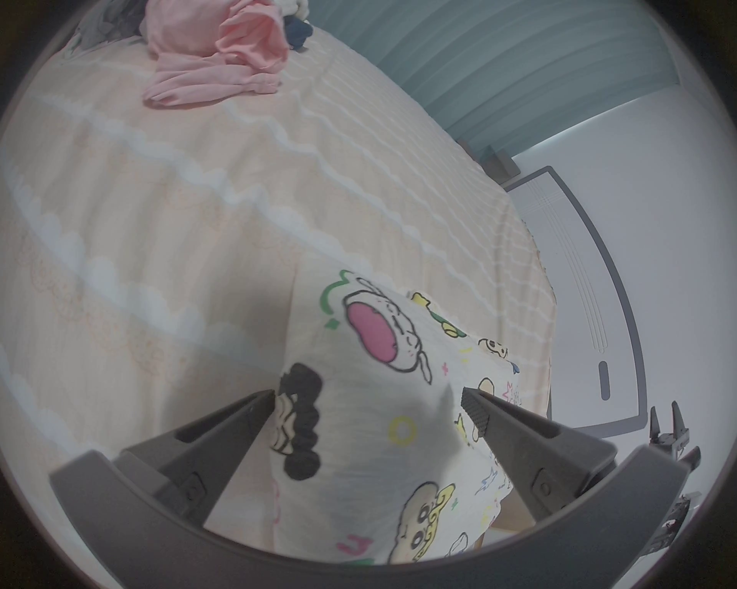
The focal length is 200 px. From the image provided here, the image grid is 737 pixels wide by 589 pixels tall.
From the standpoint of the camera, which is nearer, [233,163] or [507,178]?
[233,163]

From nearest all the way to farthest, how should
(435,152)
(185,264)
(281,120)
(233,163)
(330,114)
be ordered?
(185,264) < (233,163) < (281,120) < (330,114) < (435,152)

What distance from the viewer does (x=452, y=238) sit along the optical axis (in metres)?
0.289

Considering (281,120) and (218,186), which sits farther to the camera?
(281,120)

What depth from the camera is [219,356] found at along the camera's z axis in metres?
0.073

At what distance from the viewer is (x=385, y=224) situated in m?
0.181

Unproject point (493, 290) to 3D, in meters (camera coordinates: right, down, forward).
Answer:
(0.249, -0.007, 0.355)

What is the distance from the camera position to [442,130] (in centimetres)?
77.5

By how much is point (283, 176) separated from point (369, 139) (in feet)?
0.566

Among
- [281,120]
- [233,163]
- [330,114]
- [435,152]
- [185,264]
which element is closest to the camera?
[185,264]

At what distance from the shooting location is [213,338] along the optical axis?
0.241ft

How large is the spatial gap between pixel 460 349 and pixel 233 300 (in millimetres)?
137

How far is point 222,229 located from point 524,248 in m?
0.794

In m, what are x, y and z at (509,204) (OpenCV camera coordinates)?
(0.585, -0.374, 0.670)

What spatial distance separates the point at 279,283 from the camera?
10.3 cm

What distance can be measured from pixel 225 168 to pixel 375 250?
0.124m

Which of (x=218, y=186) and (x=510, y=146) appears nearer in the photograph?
(x=218, y=186)

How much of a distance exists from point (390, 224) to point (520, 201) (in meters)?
1.343

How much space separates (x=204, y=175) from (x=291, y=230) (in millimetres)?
66

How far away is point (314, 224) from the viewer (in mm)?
128

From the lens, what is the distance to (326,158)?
0.156 metres

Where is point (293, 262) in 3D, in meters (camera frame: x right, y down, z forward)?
(-0.043, -0.019, 0.112)

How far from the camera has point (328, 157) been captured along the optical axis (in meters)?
0.158
